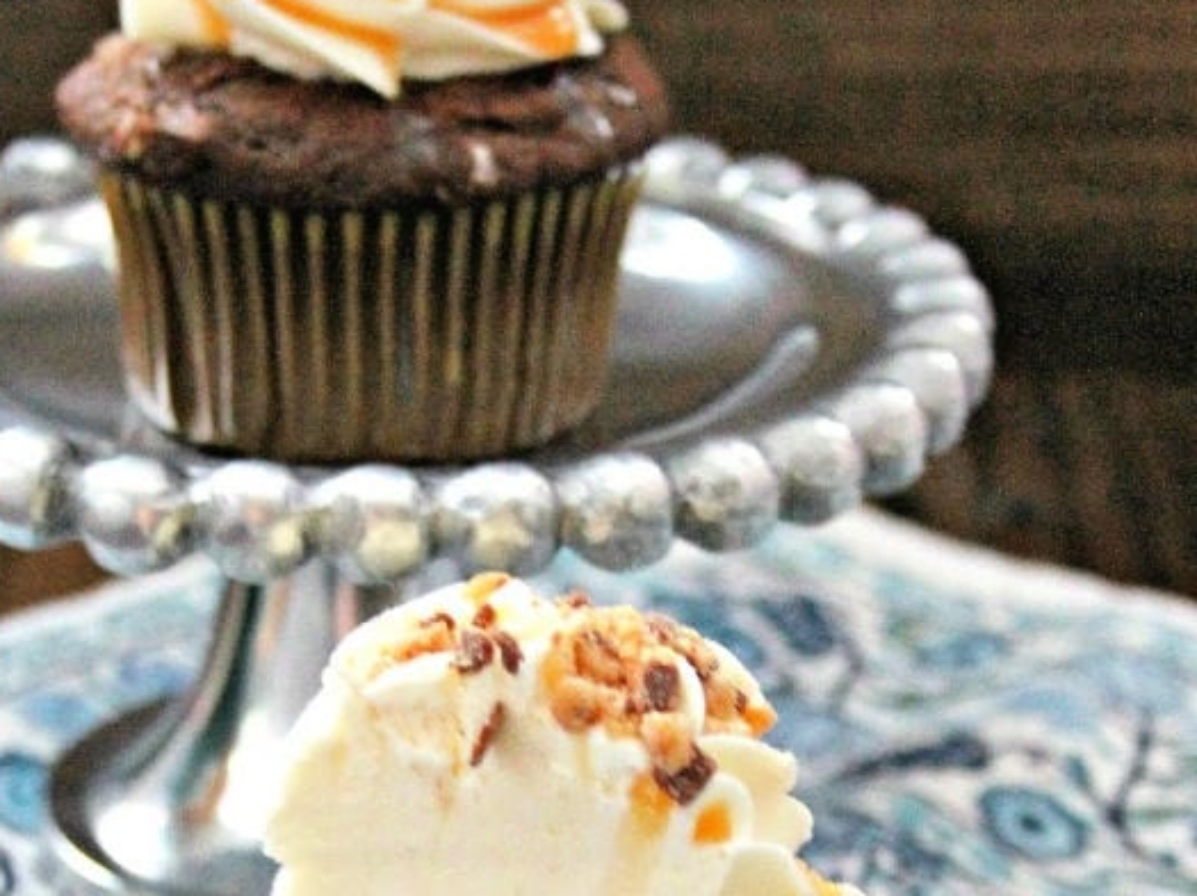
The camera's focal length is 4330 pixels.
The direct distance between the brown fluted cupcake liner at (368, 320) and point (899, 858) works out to 0.108m.
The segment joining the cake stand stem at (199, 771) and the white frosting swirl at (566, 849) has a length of 0.152m.
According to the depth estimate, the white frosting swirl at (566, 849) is 0.441m from the camera.
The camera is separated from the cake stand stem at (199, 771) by 0.585m.
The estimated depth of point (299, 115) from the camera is 0.531m.
